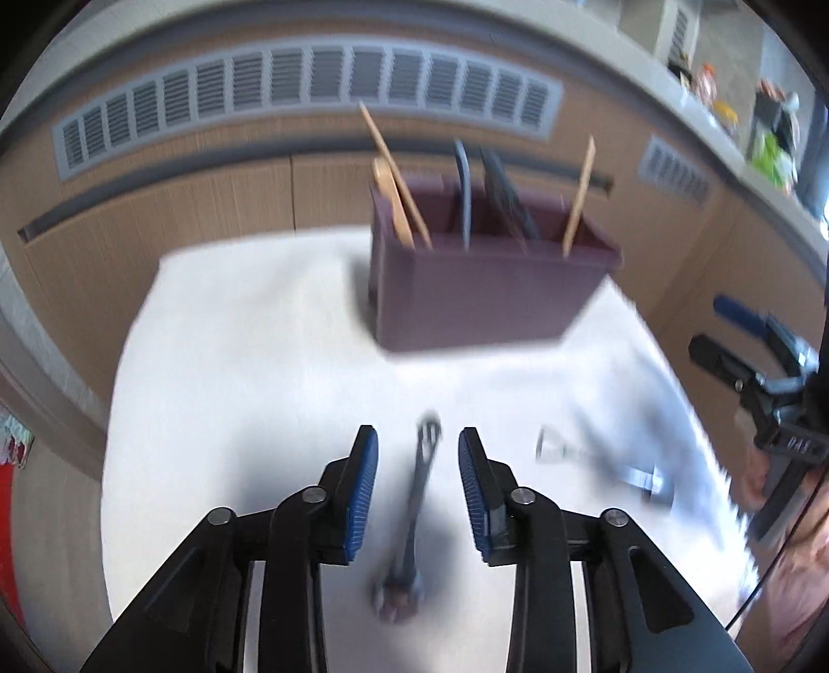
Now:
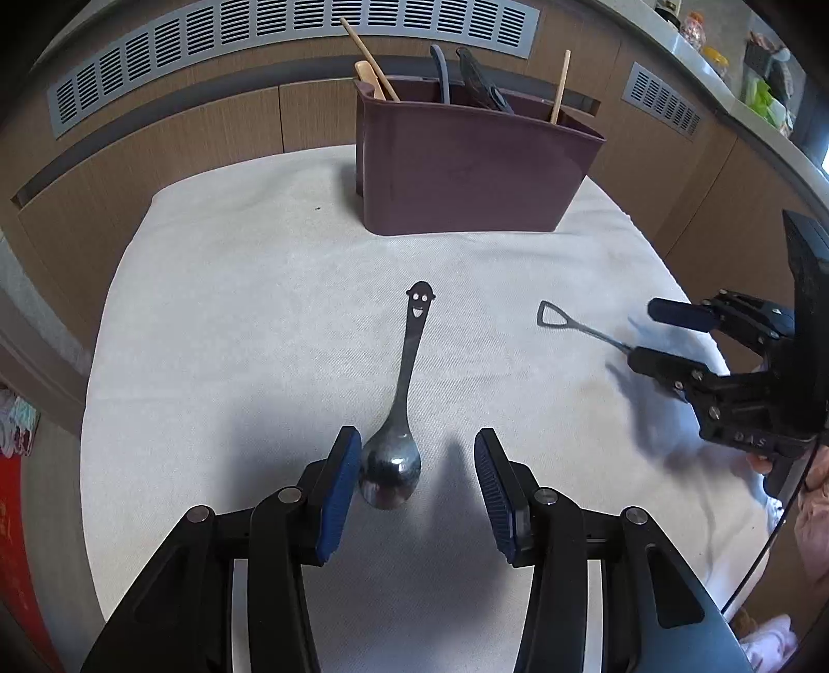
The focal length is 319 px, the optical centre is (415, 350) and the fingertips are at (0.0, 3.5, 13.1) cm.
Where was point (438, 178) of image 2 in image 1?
[453, 312]
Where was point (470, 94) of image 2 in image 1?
[490, 210]
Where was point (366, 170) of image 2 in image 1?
[382, 296]
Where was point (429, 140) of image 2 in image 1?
[448, 281]
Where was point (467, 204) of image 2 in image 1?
[478, 330]
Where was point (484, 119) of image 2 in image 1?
[502, 262]
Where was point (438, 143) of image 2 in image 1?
[456, 283]
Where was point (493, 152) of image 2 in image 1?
[509, 288]
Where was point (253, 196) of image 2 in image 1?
[264, 288]
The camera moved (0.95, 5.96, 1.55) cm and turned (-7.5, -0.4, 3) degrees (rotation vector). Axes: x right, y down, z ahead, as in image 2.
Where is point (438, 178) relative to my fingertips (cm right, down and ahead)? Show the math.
In image 1: (453, 312)
Lens distortion: too large to triangulate
Depth by eye: about 19.0 cm
Right of the camera: about 1.5 cm
Down from the camera: about -11.4 cm
From the fingertips = (right, down, depth) - fingertips = (1.5, -11.4, 19.0) - (0.0, 3.5, 13.1) = (1.5, -14.9, 5.9) cm
Is that point where the fingertips would close? no
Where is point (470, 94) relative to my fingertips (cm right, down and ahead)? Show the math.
In image 1: (490, 210)
Lens distortion: too large to triangulate
Depth by eye: about 18.8 cm
Right of the camera: about 4.3 cm
Down from the camera: about -20.0 cm
From the fingertips = (right, down, depth) - fingertips = (4.3, -20.0, 18.8) - (0.0, 3.5, 13.1) = (4.3, -23.5, 5.7) cm
Is that point where the fingertips would close? no
